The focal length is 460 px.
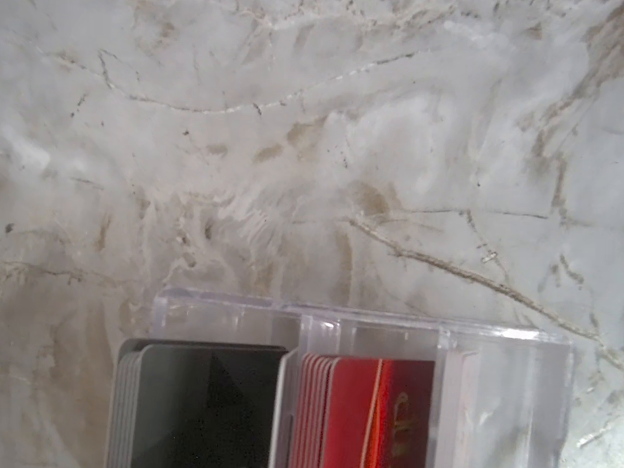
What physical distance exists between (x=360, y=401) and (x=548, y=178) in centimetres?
10.7

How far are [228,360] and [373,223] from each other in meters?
0.083

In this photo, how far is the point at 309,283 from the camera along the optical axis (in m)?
0.163

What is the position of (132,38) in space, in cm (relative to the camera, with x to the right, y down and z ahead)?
(-6.6, -6.5, 17.5)

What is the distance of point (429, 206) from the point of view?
169 mm

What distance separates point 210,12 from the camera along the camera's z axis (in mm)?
177

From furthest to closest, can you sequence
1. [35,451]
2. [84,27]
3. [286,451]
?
[84,27] > [35,451] > [286,451]

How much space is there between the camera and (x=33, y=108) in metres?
0.169

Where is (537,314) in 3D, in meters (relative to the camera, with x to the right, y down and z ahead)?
(0.075, 0.027, 0.165)

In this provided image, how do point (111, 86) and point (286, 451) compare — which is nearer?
point (286, 451)

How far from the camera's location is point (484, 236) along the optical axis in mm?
169

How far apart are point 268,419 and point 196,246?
2.98 inches

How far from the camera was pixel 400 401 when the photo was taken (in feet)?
0.395

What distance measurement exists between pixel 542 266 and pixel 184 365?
0.421 feet

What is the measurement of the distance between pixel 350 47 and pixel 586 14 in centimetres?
7.8

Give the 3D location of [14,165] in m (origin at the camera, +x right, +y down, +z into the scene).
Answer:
(-0.111, -0.024, 0.165)

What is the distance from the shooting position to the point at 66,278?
0.160 meters

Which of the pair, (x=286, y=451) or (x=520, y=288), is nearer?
(x=286, y=451)

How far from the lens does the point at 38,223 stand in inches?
6.40

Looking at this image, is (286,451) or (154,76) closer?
(286,451)

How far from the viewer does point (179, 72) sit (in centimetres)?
17.3

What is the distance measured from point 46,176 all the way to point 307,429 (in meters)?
0.132

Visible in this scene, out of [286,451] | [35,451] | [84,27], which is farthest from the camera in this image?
[84,27]
